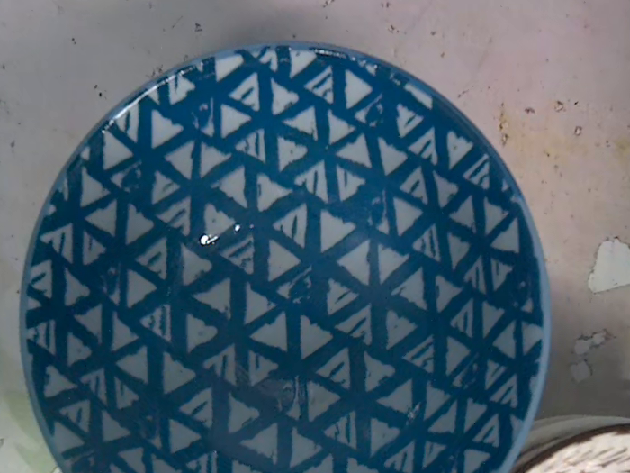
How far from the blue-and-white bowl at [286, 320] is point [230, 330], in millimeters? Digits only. 17
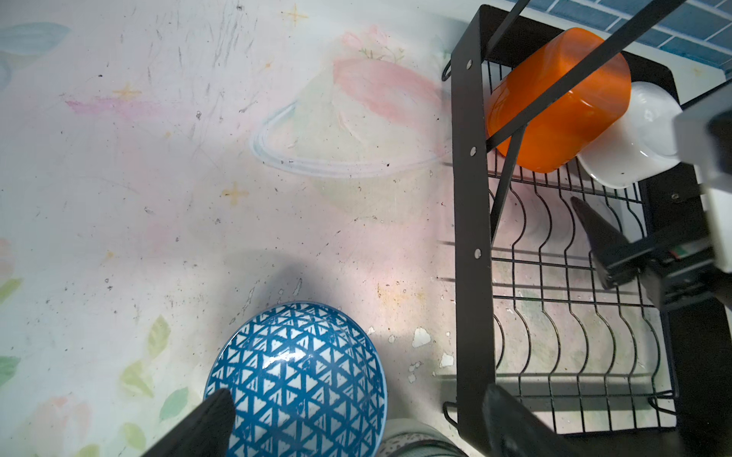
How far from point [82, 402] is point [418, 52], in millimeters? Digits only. 473
